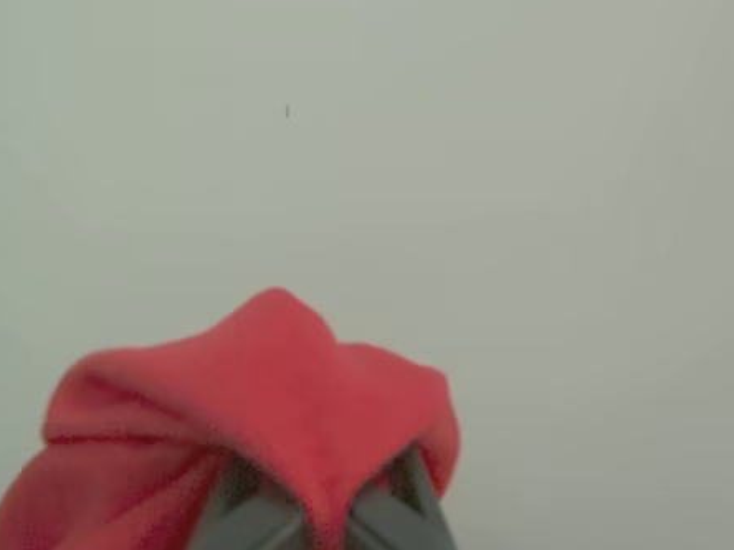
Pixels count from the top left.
Input: Is the gap between the camera and the spot at 138,276 smaller than 10 inches? (yes/no)
Output: no
Input: Can you measure the spot at 4,463 to the spot at 728,149 in inches? Round it. Answer in a sentence.
Output: The distance of the spot at 4,463 from the spot at 728,149 is about 24 inches.
Input: What is the depth value of the spot at 210,93 in inches? Round it. Answer in a sentence.
Output: The camera sees the spot at 210,93 at a depth of 22 inches.
Input: Depth of the spot at 45,251 from the viewer in inches? Round it. Answer in a sentence.
Output: The distance between the lens and the spot at 45,251 is 23 inches.
